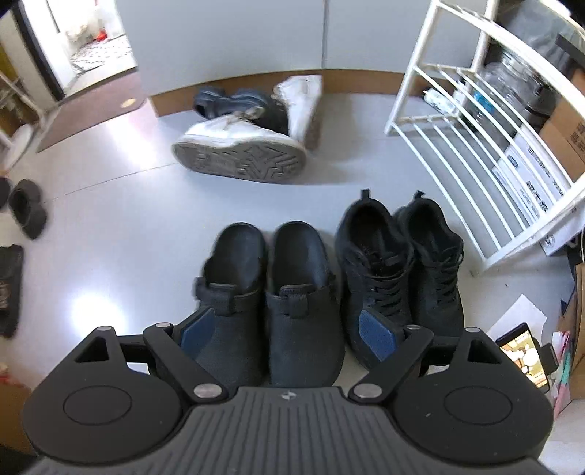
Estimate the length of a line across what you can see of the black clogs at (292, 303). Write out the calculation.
True span ≈ 10.4 cm
Endpoints: (266, 305), (337, 302)
Span in the image = sqrt((337 - 266)^2 + (305 - 302)^2) = 71 px
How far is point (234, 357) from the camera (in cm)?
35.2
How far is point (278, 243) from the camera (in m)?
0.45
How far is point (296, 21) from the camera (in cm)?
47.3
